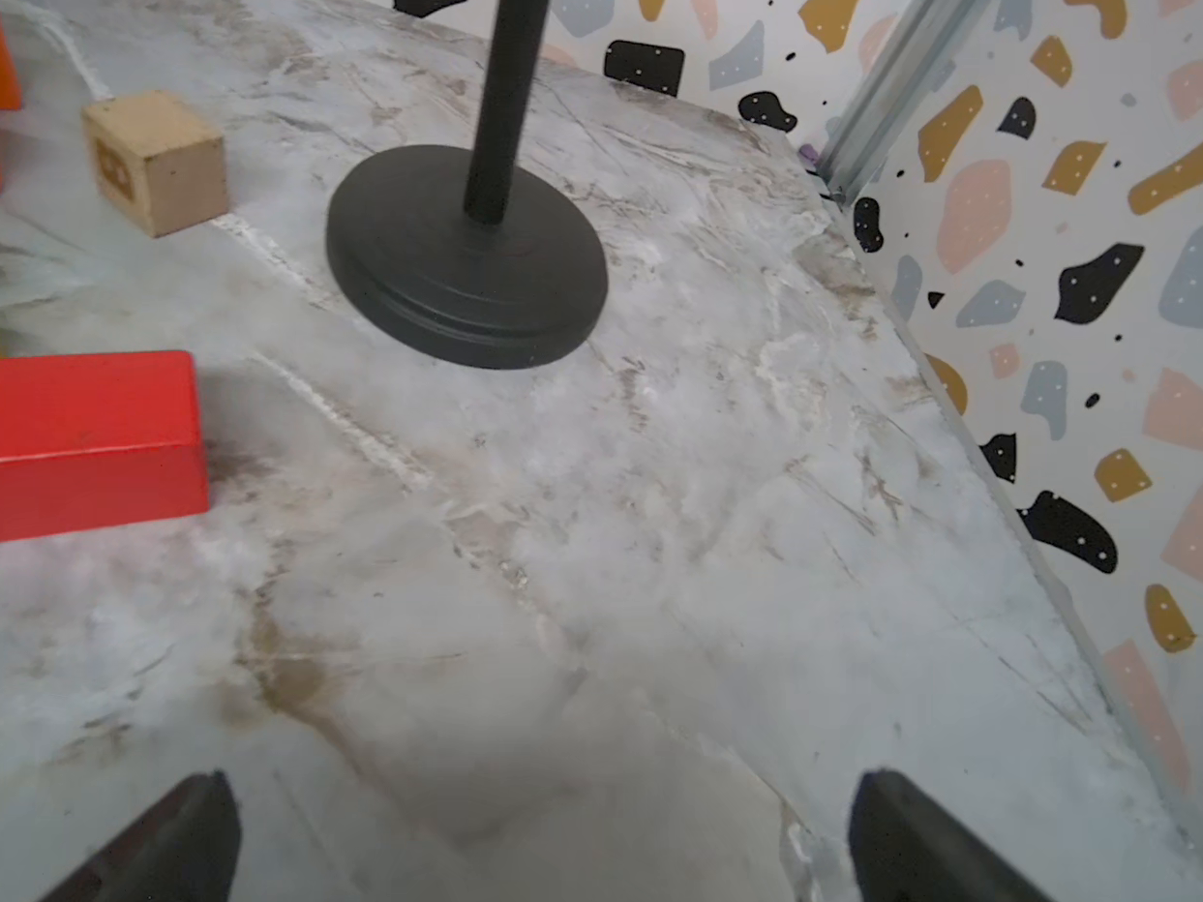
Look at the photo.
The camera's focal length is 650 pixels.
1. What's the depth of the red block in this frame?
5.3 inches
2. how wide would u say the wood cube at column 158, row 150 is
1.7 inches
